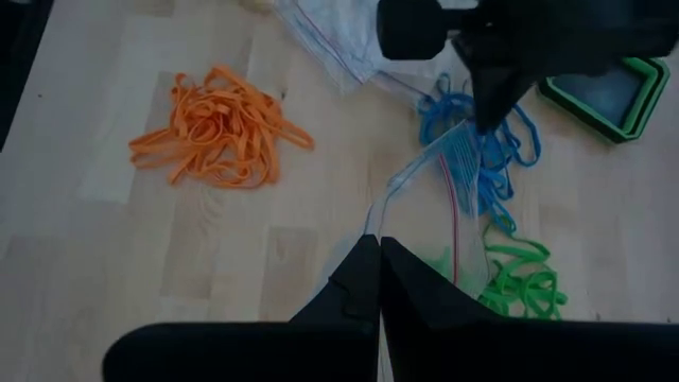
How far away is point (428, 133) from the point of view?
34.6 centimetres

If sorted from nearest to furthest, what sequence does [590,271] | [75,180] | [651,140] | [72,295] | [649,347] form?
[649,347]
[72,295]
[75,180]
[590,271]
[651,140]

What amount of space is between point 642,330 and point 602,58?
0.203 m

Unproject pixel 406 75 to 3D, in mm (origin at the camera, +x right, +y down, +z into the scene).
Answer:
(67, -121, 360)

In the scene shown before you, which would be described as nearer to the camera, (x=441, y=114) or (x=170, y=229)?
(x=170, y=229)

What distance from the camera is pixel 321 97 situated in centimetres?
34.8

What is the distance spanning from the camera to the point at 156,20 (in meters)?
0.352

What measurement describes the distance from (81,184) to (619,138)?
0.524 metres

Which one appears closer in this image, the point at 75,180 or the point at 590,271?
the point at 75,180

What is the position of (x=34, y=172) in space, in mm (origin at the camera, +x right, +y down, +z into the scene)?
(-274, -17, 304)

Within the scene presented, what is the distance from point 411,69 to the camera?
0.362m

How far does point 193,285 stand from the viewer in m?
0.293

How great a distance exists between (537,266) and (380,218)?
0.155m

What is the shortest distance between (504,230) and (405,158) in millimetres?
117

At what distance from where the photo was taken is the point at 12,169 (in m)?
0.303

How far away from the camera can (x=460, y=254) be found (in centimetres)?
32.1

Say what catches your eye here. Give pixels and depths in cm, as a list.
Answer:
- green-rimmed tray (610,97): 37.5 cm

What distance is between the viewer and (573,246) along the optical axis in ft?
1.095
